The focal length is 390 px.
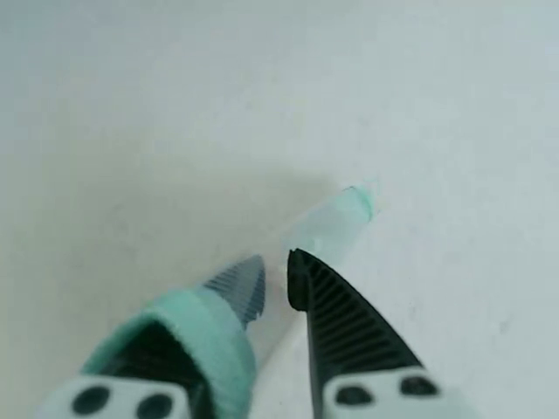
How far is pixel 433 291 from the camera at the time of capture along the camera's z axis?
0.28 meters

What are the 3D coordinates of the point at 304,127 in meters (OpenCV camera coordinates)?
(0.013, -0.062, 0.297)

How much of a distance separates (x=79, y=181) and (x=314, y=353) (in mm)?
270

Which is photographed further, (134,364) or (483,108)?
(483,108)

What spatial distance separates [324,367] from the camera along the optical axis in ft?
0.29

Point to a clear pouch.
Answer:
[335,219]

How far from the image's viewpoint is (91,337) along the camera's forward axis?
286 mm

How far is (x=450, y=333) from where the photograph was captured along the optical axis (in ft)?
0.91

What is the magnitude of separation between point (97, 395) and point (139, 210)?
23.8 cm

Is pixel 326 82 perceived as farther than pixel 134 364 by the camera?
Yes

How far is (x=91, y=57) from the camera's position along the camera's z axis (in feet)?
1.03

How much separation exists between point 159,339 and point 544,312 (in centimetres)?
28.2

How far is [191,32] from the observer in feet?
1.02

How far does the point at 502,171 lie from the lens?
0.29m

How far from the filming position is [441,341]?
10.91 inches

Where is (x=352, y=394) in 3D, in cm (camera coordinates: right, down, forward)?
(1.2, 3.5, 7.6)

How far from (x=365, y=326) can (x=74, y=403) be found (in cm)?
6.4
